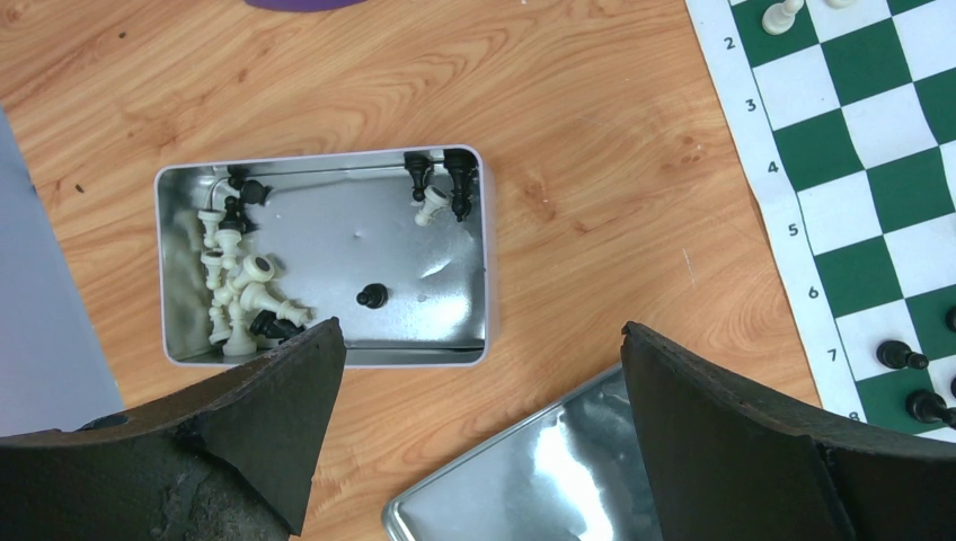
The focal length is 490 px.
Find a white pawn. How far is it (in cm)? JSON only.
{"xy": [436, 200], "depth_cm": 28.7}
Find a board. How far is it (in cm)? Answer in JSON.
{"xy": [838, 89], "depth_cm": 26.5}
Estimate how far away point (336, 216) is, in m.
0.312
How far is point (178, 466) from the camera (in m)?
0.068
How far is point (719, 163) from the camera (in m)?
0.276
